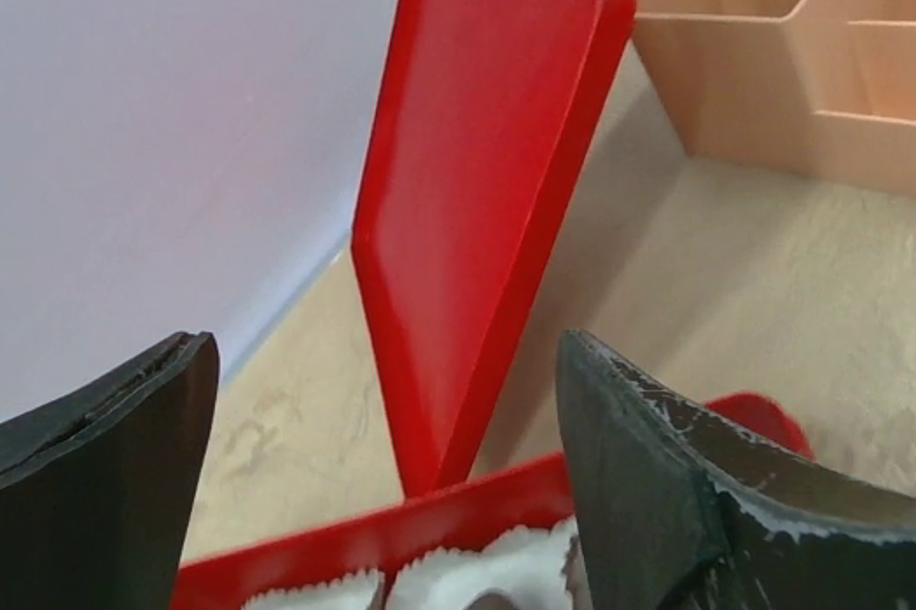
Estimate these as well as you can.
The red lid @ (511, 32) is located 162 mm from the end effector's fingertips.
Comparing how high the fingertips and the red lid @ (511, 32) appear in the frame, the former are lower.
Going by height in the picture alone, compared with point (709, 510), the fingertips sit higher.
